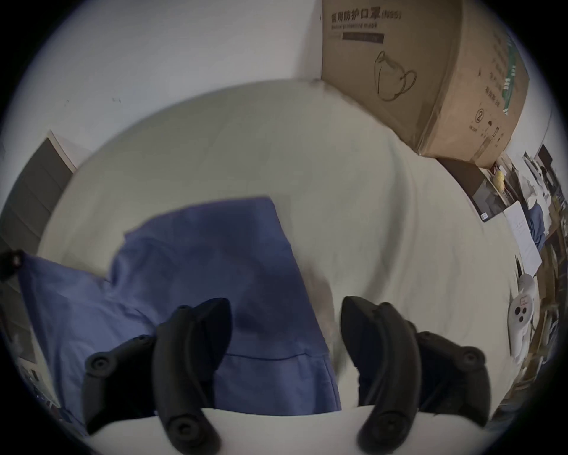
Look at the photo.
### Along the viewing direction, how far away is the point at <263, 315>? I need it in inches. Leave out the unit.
4

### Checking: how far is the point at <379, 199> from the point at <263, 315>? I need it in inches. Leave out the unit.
6

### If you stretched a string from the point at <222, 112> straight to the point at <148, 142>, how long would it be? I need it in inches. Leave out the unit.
7

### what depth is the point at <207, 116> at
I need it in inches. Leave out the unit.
11

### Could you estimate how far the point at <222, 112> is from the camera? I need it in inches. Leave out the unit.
12

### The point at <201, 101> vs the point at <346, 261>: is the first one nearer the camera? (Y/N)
N.

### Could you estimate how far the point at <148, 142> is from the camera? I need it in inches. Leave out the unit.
11

